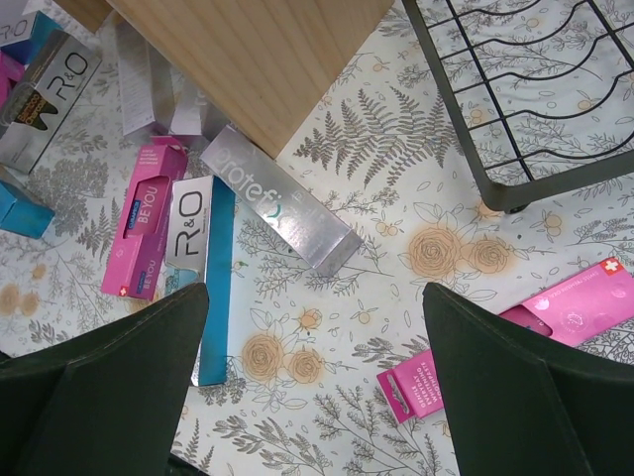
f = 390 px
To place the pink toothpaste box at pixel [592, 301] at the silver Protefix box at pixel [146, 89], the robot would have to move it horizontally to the left in the image.
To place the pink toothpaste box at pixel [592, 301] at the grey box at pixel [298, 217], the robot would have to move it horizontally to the left in the image.
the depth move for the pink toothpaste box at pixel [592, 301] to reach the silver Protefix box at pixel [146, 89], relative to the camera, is farther
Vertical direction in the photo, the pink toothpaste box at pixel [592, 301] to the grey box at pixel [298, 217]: up.
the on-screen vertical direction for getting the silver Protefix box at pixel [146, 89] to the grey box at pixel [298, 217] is down
